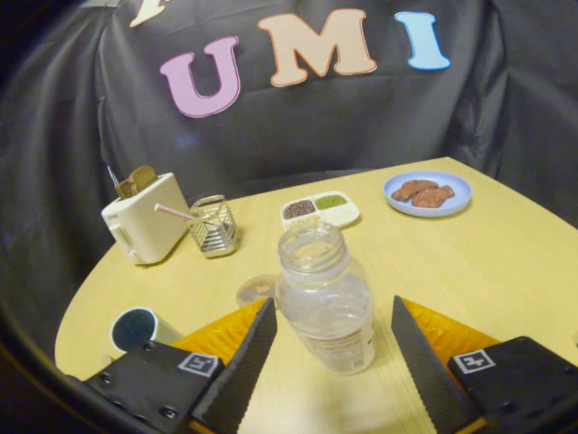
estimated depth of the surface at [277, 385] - 202 millimeters
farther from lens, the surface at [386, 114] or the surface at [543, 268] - the surface at [386, 114]
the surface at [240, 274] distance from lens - 403 millimeters
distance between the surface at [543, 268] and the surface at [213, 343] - 405 millimeters
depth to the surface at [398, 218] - 427 millimeters
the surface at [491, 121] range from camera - 556 millimeters
